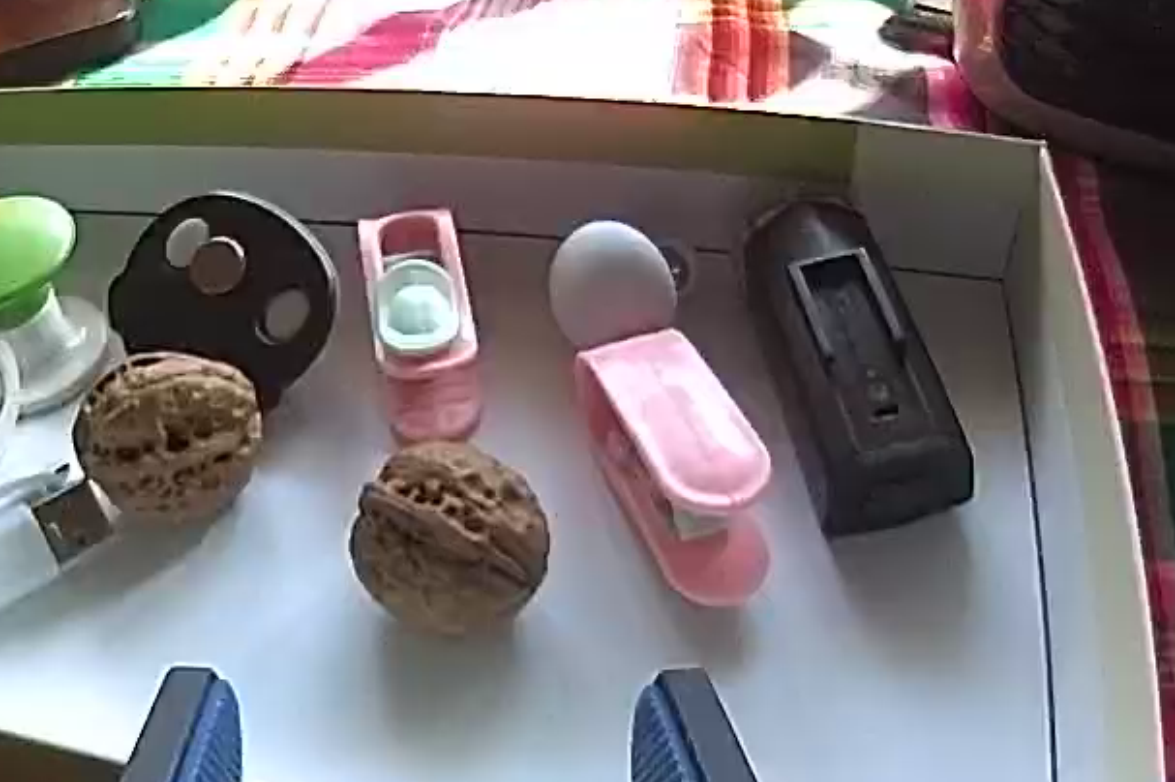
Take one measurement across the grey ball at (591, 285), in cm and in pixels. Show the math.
Physical size: about 2.2 cm
Endpoints: (547, 298), (668, 264)
Size in pixels = sqrt((668 - 547)^2 + (298 - 264)^2) = 126 px
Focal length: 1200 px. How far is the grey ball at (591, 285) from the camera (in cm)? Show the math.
Depth = focal length * physical size / size in pixels = 1200 * 2.2 / 126 = 21.0 cm
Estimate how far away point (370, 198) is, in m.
0.25
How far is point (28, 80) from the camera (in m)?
0.32
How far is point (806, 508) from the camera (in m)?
0.19
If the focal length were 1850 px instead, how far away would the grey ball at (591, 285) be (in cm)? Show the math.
Depth = focal length * physical size / size in pixels = 1850 * 2.2 / 126 = 32.3 cm
